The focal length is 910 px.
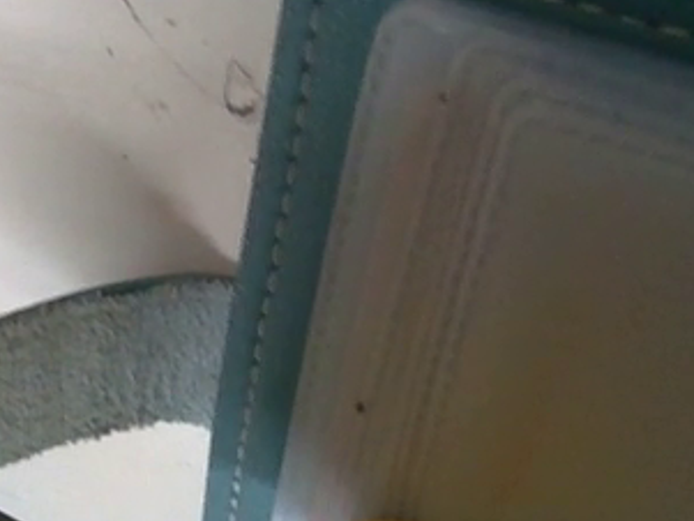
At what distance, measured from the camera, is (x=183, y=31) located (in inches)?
3.41

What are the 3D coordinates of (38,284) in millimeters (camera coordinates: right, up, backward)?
(-40, -3, -113)

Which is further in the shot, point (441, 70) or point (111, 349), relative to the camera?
point (111, 349)

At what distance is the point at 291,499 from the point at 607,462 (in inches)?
1.36

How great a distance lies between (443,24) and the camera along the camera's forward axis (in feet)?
0.223

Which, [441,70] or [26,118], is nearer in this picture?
[441,70]

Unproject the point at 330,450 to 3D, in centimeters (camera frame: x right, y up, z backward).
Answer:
(-0.2, -1.9, -9.1)

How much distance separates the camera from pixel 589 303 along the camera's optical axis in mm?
72

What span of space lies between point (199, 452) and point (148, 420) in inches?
0.45

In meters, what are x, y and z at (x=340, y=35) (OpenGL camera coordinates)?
(-0.001, 0.018, -0.074)

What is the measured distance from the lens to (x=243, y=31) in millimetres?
84

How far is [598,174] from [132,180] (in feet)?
0.169

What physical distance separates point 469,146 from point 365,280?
0.016 metres

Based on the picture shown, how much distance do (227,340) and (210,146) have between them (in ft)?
0.066

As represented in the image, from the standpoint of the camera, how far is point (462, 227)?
0.074 meters

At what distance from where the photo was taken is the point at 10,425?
0.094 metres

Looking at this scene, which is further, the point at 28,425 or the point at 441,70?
the point at 28,425

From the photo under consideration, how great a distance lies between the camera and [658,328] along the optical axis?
0.071 meters

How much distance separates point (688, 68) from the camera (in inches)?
2.53

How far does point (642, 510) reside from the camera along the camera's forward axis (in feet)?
0.255
